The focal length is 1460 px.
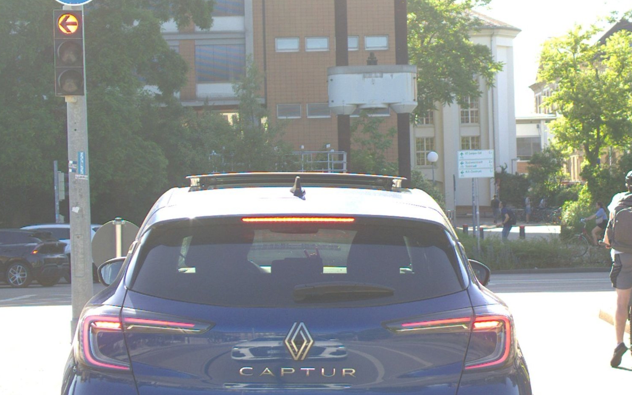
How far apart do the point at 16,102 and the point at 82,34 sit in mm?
4171

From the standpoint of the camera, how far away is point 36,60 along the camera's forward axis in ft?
175

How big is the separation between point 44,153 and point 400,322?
47197mm

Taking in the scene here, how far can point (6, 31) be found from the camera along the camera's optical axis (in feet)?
167

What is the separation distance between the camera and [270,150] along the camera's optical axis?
41158mm

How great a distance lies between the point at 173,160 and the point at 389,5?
28788 millimetres

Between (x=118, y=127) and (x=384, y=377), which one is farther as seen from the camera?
(x=118, y=127)

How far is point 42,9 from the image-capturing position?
167 feet

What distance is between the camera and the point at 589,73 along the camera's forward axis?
7541 cm

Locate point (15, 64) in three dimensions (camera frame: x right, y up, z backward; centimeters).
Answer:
(-1050, 461, -5125)

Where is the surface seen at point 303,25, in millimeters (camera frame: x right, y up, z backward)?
(-712, 9340, -79636)

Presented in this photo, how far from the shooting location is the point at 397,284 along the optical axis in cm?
492

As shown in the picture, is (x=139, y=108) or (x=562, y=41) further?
(x=562, y=41)

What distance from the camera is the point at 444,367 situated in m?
4.93

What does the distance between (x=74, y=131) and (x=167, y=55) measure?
6408mm

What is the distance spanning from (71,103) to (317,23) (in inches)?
1126

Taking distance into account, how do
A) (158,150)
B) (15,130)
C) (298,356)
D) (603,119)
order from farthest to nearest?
1. (603,119)
2. (158,150)
3. (15,130)
4. (298,356)

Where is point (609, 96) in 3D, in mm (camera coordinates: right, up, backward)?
(15325, 5266, -75820)

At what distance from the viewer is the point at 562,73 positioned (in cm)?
7851

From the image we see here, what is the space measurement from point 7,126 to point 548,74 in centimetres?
3601

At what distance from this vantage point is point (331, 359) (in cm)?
488

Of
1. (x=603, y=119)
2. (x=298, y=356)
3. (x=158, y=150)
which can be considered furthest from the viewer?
(x=603, y=119)

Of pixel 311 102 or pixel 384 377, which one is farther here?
pixel 311 102
